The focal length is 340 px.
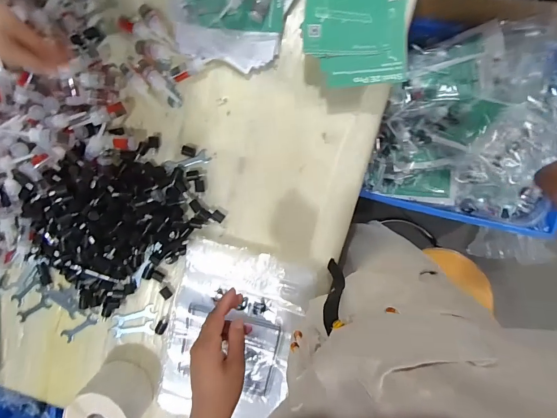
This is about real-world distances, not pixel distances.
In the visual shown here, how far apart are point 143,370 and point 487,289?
2.792 ft

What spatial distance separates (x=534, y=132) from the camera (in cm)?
84.6

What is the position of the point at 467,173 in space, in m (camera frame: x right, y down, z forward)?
(0.496, -0.093, 0.926)

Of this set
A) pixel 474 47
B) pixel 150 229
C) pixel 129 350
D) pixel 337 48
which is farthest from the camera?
pixel 474 47

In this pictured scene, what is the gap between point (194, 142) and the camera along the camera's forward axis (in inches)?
25.47

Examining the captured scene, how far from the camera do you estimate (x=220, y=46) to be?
0.608m

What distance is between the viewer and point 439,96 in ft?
2.992

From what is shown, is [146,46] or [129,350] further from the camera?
[129,350]

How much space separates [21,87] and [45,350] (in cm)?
56.2

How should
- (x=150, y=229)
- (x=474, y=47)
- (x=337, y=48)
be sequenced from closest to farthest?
(x=337, y=48) < (x=150, y=229) < (x=474, y=47)

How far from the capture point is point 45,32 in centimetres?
62.9

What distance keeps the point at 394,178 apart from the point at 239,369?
750 millimetres

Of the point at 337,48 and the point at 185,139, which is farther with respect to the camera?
the point at 185,139

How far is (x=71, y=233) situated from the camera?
0.613 m

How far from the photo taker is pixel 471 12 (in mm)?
843

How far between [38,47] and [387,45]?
0.515m

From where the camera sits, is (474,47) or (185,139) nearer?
(185,139)

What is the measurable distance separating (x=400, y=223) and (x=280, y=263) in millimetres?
803

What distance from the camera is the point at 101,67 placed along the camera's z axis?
25.42 inches

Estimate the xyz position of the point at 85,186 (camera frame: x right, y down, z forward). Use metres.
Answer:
(-0.360, -0.042, 0.607)

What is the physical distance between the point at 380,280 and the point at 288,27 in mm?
464

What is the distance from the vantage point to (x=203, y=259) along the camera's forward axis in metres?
0.639

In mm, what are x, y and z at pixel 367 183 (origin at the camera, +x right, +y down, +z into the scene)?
(262, -77, 1025)
